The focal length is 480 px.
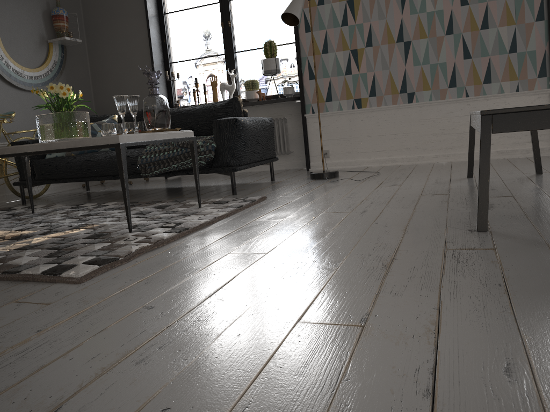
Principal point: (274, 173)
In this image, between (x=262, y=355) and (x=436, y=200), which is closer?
(x=262, y=355)

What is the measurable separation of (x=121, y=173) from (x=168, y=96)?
3651 mm

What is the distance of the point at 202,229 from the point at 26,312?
105 cm

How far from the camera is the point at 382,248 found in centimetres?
169

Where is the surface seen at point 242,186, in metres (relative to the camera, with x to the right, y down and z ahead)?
(-0.28, 0.11, 4.15)

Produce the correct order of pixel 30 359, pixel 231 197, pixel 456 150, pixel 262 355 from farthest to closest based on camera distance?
pixel 456 150 → pixel 231 197 → pixel 30 359 → pixel 262 355

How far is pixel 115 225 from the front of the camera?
8.54 feet

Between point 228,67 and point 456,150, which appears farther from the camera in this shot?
point 228,67

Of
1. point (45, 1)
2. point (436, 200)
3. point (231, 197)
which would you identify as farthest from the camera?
point (45, 1)

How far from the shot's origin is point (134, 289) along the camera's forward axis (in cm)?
150

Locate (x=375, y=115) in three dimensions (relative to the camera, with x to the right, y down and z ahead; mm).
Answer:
(1012, -583, 4773)

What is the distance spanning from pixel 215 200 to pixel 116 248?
1.30 metres

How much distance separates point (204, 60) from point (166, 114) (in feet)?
125

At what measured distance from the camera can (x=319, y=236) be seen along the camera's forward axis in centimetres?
200

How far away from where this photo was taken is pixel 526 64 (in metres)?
4.26

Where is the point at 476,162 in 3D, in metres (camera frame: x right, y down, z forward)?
(1.82, -0.10, 4.29)

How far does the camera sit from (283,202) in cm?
301

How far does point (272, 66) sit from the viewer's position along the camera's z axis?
16.5 ft

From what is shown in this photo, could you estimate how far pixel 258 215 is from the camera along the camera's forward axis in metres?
2.58

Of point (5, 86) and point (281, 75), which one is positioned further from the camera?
point (281, 75)

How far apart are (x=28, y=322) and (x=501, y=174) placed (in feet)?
10.1

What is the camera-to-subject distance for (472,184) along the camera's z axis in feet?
9.90

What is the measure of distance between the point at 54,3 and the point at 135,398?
5.70 meters
